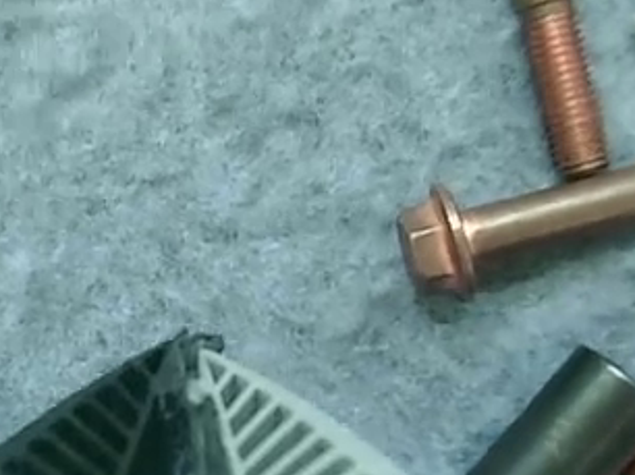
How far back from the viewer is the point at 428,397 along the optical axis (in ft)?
0.57

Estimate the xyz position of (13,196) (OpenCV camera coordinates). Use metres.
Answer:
(-0.060, -0.008, 0.178)

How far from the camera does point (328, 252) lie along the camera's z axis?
17.4 cm

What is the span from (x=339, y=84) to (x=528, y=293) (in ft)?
0.17

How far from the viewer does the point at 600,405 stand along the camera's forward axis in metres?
0.16

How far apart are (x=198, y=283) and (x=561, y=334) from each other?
6.6cm

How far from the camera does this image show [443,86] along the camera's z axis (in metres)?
0.17

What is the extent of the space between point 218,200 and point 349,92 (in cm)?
3.2

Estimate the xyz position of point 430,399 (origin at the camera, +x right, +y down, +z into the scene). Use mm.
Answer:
(20, 29, 173)

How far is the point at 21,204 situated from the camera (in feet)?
0.58

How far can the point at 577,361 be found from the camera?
0.531ft

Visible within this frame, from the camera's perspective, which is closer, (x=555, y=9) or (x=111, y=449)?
(x=111, y=449)

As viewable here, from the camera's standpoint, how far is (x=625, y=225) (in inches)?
6.59

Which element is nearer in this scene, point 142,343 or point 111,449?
point 111,449

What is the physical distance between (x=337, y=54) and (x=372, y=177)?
0.078 feet

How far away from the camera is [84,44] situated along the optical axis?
7.00 inches

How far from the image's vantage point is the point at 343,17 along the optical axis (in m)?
0.17

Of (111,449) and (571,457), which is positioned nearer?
(111,449)

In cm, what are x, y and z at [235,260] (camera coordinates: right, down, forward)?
(-1.5, 0.4, 17.6)

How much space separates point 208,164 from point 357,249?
1.28 inches

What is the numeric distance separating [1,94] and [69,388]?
0.195 ft
